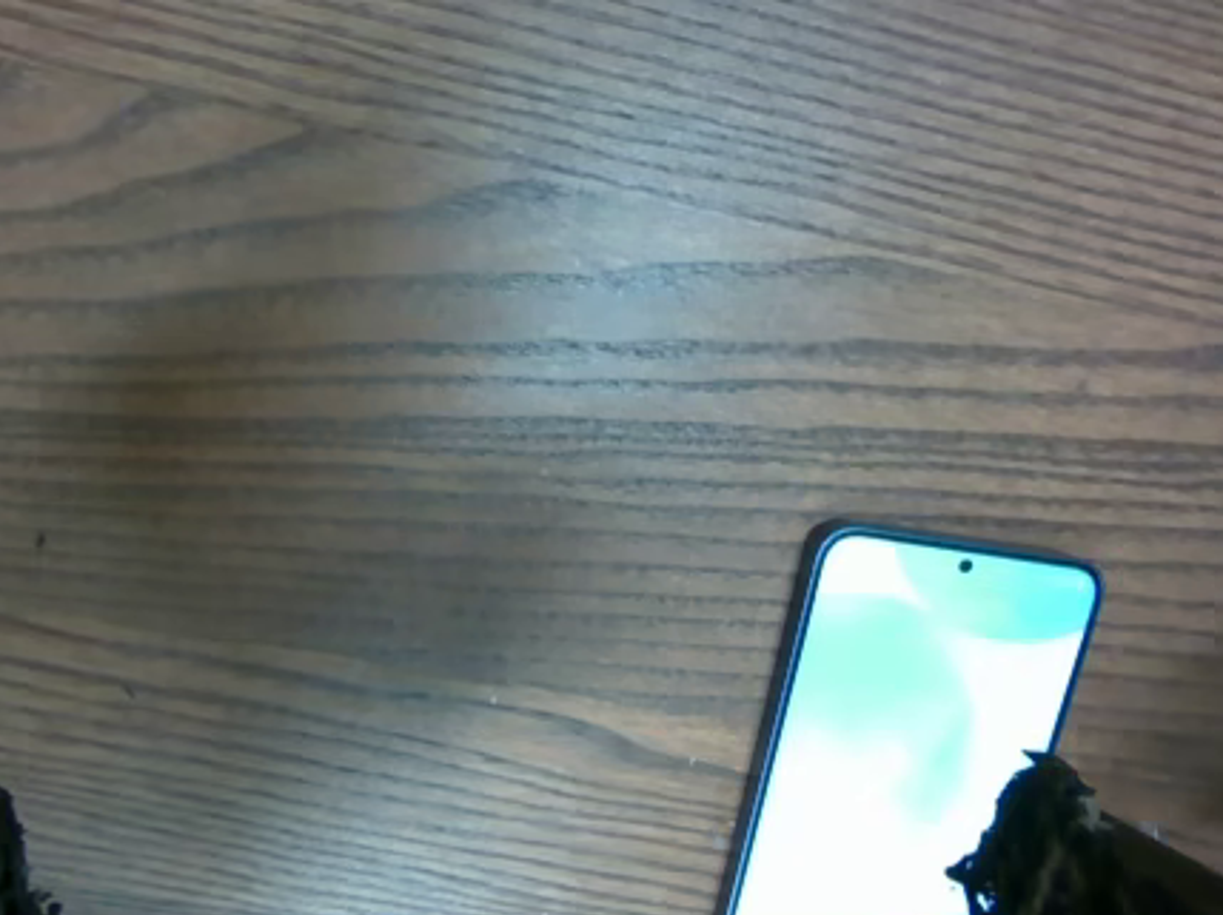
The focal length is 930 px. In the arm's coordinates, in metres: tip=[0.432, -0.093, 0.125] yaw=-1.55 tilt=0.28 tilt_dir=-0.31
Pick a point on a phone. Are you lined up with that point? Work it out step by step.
Phone: at (936, 631)
Spot straight below the gripper: (432, 551)
Offset right in the picture ≈ 0.124 m
Offset up in the picture ≈ -0.020 m
Picture right, in the arm's axes = (cos(yaw), sin(yaw)) = (cos(-1.55), sin(-1.55)) = (0.021, -1.000)
Picture up, in the arm's axes = (-sin(yaw), cos(yaw)) = (1.000, 0.021)
Move = offset right * picture right + offset up * picture up = 0.124 * (0.021, -1.000) + (-0.020) * (1.000, 0.021) = (-0.017, -0.124) m
New position = tip + move = (0.432, -0.093) + (-0.017, -0.124) = (0.415, -0.217) m
Distance to move = sqrt((-0.017)^2 + (-0.124)^2) = 0.125 m
Lined up (within 0.02 m)? 0.125 >= 0.02, so no
